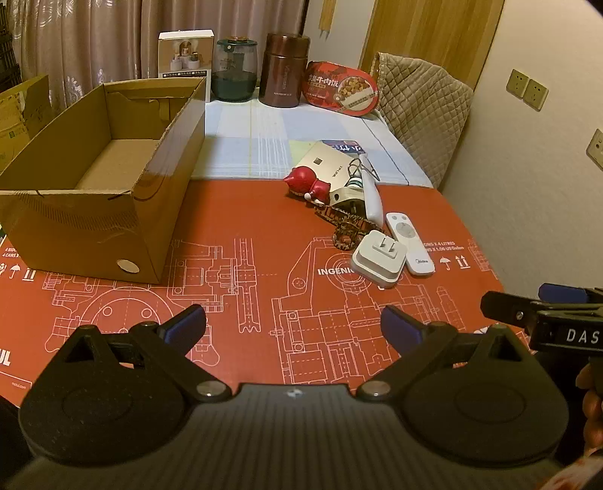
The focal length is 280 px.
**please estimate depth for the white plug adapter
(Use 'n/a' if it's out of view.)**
32.9 centimetres

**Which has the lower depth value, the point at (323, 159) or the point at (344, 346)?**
the point at (344, 346)

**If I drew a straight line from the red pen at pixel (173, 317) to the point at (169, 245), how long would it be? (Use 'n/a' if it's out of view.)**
n/a

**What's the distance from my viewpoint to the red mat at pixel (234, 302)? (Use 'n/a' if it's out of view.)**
29.0 centimetres

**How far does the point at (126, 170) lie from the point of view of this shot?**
41.0 centimetres

